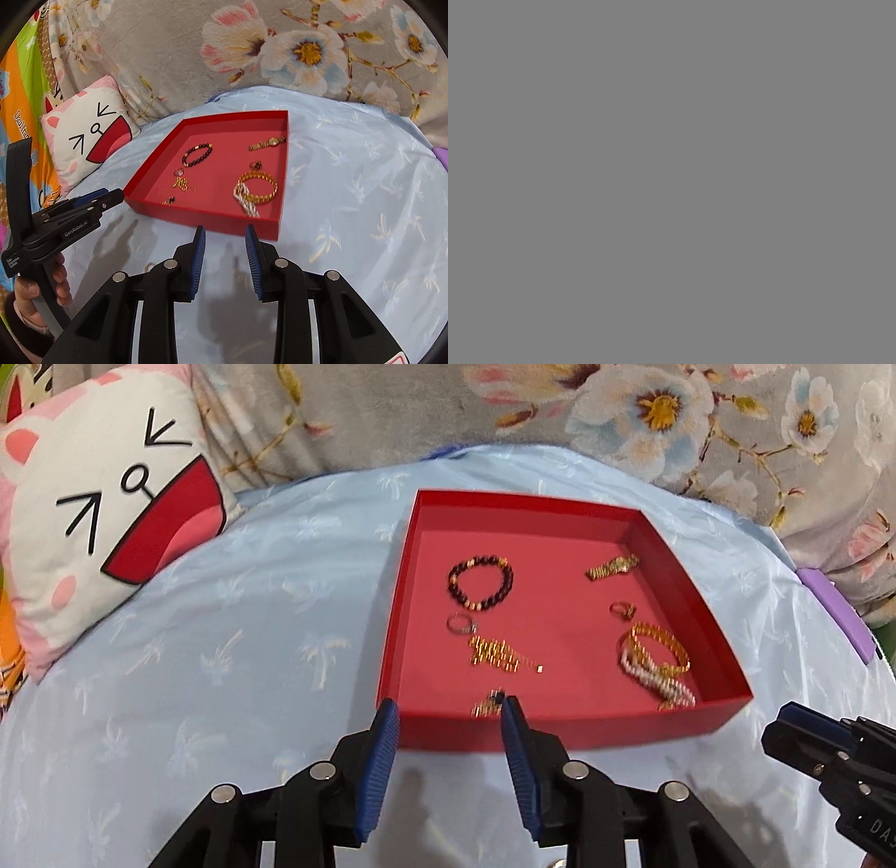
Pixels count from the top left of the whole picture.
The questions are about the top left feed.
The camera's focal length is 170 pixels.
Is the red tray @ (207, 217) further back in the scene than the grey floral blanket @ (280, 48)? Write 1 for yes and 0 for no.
0

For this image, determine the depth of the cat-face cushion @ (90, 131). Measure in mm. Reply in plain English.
The cat-face cushion @ (90, 131) lies at roughly 413 millimeters from the camera.

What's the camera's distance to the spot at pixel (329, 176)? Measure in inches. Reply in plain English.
The z-distance from the camera to the spot at pixel (329, 176) is 9.3 inches.

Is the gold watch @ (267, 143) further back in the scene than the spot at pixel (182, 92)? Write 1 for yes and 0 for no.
0

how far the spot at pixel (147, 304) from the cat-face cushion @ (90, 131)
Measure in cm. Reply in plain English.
The segment joining the spot at pixel (147, 304) and the cat-face cushion @ (90, 131) has a length of 59.1 centimeters.

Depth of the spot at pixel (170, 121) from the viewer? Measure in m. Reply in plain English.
The distance between the lens and the spot at pixel (170, 121) is 0.493 meters.

